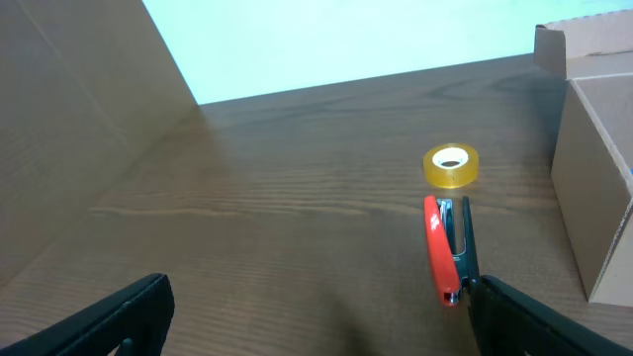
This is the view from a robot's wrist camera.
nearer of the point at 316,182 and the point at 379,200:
point at 379,200
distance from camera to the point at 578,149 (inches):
8.9
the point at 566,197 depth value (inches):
10.1
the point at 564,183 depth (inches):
10.3
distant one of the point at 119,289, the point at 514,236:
point at 119,289
